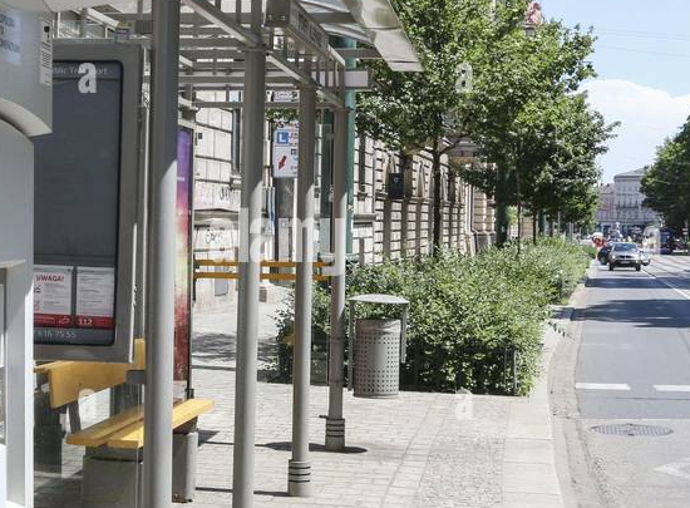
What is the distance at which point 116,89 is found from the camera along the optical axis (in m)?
5.71

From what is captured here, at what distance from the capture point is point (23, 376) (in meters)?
3.95

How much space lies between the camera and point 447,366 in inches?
587

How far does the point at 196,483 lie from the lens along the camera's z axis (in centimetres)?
934

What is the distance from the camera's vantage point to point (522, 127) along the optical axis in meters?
23.0

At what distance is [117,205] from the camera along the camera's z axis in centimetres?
580

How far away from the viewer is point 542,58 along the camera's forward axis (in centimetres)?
2350

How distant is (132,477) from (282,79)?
326 centimetres

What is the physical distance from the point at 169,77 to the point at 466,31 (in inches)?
603

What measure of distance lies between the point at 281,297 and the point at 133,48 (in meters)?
21.8

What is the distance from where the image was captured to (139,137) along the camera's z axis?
5.66m

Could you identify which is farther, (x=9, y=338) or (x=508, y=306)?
(x=508, y=306)

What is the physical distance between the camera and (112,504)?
302 inches

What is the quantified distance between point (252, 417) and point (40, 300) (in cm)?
150

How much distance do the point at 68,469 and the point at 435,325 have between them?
6.40m

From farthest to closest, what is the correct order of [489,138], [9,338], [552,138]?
[552,138], [489,138], [9,338]

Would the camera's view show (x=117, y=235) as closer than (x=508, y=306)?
Yes

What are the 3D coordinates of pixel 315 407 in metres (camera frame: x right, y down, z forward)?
(-0.29, 1.49, 13.11)

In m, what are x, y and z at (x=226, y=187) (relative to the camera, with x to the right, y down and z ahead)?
(-2.14, -1.19, 24.31)

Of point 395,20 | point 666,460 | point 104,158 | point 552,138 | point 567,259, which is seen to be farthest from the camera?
point 567,259

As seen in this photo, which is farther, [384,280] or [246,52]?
[384,280]

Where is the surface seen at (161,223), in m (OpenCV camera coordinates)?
(-0.69, -0.11, 5.09)

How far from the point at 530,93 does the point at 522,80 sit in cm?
50
